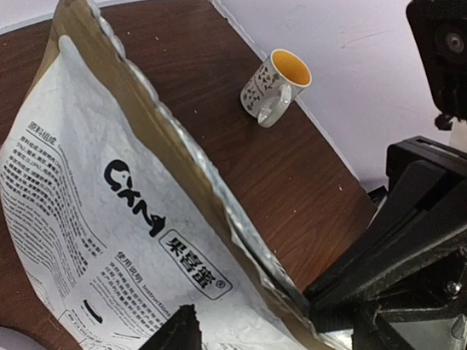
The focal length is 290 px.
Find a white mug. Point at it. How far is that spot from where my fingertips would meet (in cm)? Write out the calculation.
Where the fingertips would meet: at (276, 321), depth ≈ 9.3 cm
White mug: at (264, 100), depth ≈ 49.4 cm
Forward = object depth - fingertip depth = 49.4 - 9.3 = 40.1 cm
Right of the fingertips ≈ -1.6 cm
Down from the fingertips ≈ -18.0 cm
Total distance = √(forward² + right² + down²) = √(40.1² + (-1.6)² + (-18.0)²) = 44.0 cm
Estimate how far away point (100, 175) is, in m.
0.123
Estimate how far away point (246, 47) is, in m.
0.633
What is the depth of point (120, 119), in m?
0.115
